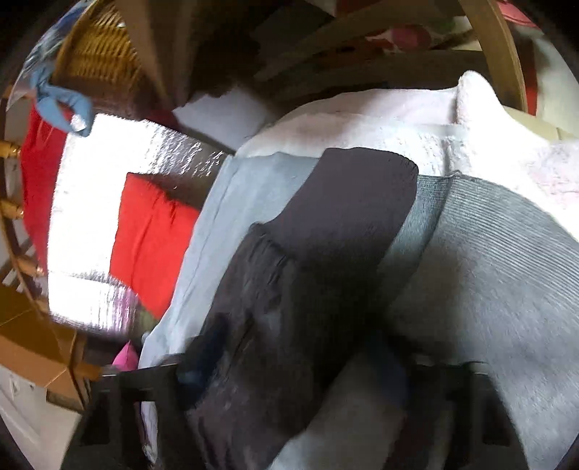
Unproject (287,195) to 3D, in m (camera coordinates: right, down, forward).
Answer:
(-0.006, -0.060, 0.217)

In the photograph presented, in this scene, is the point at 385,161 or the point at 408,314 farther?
the point at 385,161

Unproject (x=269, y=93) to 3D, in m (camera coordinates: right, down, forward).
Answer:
(-0.082, -0.568, 0.631)

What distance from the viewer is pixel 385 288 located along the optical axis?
0.115m

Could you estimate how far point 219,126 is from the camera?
657mm

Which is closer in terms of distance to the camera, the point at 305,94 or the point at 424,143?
the point at 424,143

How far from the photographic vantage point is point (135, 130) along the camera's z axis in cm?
49.1

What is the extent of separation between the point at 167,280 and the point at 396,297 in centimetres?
62.2

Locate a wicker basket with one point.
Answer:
(98, 54)

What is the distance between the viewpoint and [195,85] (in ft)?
1.487

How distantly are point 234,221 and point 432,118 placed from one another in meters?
0.268

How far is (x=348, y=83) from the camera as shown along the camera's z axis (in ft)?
1.282

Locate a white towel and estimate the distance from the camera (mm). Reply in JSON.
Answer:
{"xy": [397, 123], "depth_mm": 147}

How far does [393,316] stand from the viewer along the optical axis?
10.7cm

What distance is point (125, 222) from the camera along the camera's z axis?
58.7cm

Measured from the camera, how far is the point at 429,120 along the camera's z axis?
0.124 meters

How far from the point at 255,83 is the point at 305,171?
649 mm

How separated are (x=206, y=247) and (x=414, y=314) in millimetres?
353

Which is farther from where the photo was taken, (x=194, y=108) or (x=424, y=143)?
(x=194, y=108)
